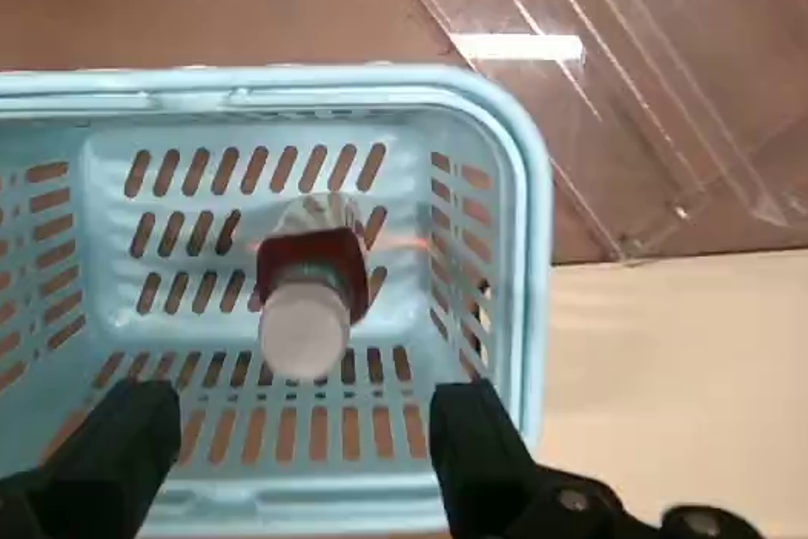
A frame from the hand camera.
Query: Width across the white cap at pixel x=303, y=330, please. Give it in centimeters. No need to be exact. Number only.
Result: 4
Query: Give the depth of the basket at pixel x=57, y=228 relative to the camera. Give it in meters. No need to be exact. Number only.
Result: 0.41
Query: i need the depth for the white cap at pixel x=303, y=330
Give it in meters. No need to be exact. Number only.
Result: 0.25
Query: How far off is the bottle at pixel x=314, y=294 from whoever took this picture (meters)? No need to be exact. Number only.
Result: 0.26
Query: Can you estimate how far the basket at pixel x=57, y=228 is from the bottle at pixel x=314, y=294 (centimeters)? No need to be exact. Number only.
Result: 24
